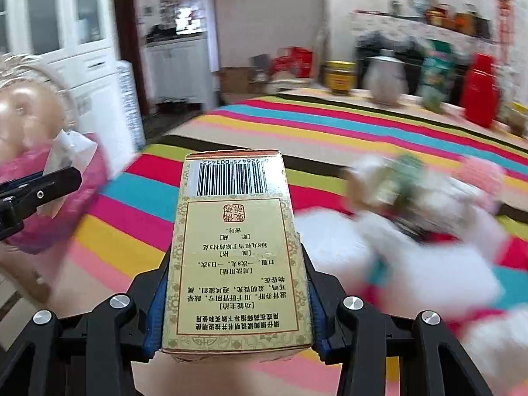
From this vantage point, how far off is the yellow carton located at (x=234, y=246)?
10.2 centimeters
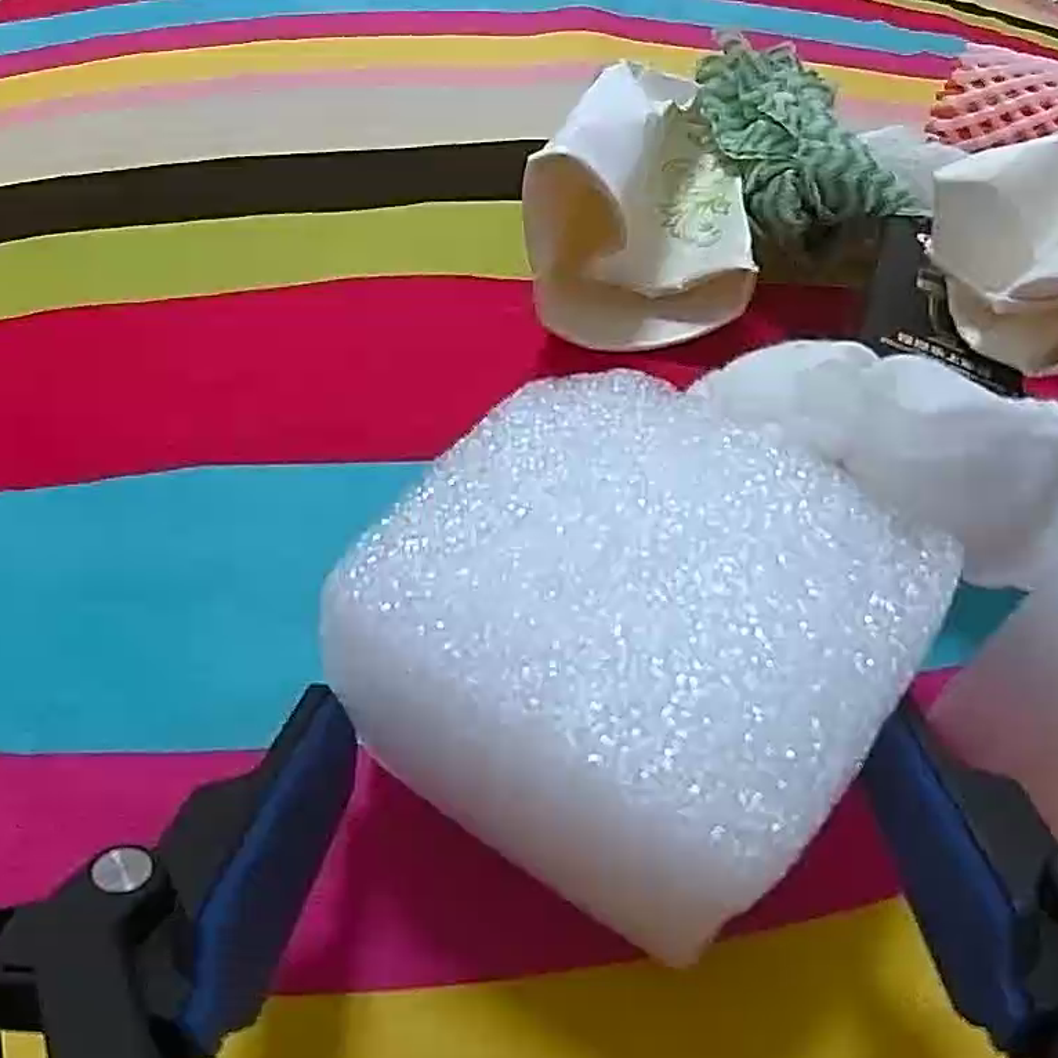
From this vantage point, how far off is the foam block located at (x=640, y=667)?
9.6 centimeters
